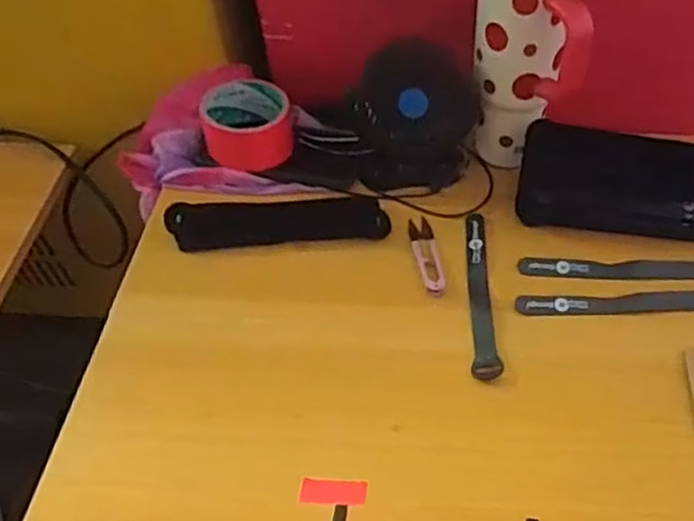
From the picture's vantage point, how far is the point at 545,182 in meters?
0.656

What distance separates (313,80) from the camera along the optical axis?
0.805 metres

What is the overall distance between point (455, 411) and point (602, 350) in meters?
0.143

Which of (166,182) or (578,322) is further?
(166,182)

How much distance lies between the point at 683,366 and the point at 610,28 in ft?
1.139

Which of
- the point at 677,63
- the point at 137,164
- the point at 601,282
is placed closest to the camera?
the point at 601,282

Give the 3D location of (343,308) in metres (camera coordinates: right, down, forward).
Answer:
(-0.001, 0.045, 0.606)

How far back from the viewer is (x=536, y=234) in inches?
25.92

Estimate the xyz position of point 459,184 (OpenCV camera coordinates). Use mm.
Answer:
(123, -79, 720)

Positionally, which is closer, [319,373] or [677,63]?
[319,373]

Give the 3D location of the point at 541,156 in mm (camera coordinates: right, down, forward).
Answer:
(194, -102, 654)

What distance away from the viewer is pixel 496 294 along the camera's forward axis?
0.603 meters

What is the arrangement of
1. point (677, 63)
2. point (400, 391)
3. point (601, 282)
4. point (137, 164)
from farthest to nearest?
point (137, 164), point (677, 63), point (601, 282), point (400, 391)

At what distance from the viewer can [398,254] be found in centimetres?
65.5

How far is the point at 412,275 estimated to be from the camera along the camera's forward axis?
0.629 metres

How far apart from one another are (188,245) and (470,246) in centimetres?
27.1

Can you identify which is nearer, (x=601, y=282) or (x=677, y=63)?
(x=601, y=282)

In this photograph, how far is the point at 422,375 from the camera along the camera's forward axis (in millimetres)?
550

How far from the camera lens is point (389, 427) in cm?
52.3

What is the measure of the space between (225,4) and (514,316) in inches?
18.00

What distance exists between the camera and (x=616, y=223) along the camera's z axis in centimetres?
66.2

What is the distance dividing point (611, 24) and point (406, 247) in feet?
0.987

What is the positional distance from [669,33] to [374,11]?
0.988 ft
